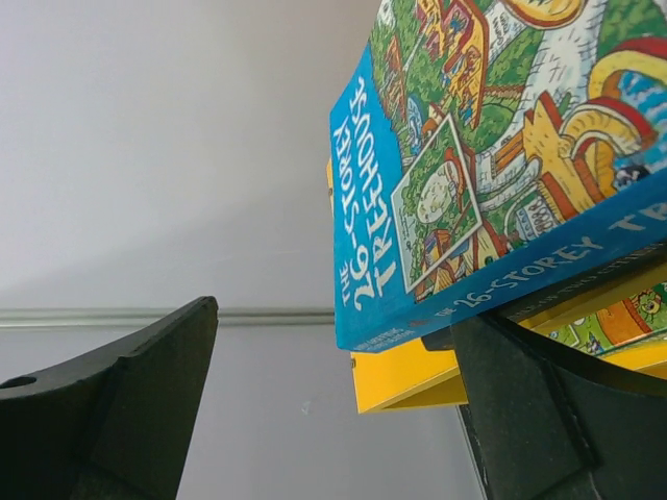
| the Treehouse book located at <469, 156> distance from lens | 0.100 m |
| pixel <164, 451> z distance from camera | 0.104 m |
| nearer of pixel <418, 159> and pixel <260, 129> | pixel <418, 159> |
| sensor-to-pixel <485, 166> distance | 0.095 m |
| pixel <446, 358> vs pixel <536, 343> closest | pixel <536, 343> |
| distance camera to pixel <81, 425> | 0.071 m |
